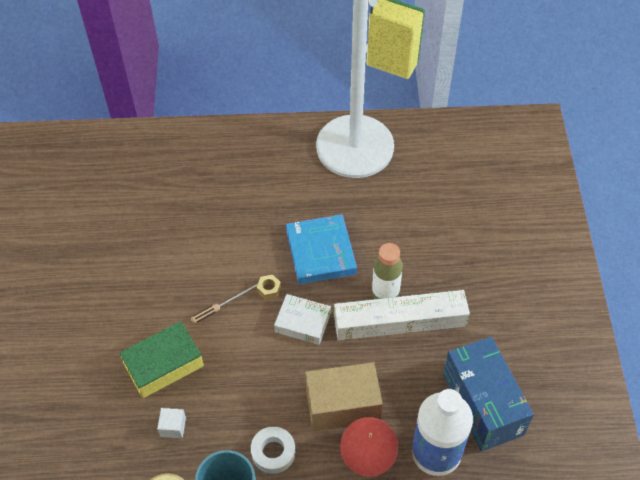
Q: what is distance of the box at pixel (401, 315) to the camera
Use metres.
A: 1.41m
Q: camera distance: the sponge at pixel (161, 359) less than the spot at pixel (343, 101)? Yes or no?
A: yes
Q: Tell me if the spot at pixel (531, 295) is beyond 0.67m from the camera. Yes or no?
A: yes
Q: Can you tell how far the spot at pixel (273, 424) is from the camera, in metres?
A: 1.36m
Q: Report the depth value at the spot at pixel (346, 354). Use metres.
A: 1.42m
